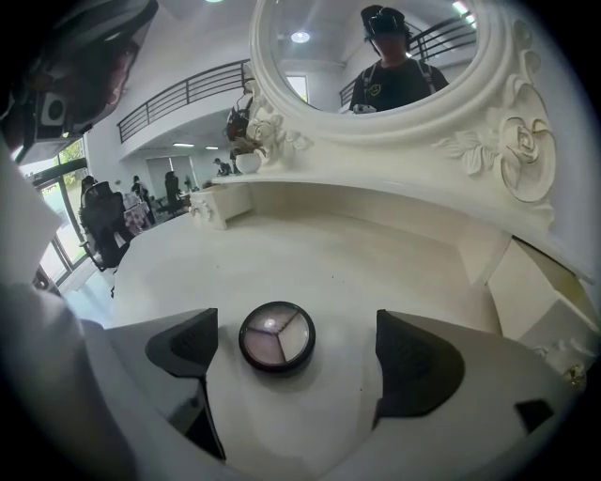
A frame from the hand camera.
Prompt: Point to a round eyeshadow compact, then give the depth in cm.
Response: column 277, row 337, 8.3 centimetres

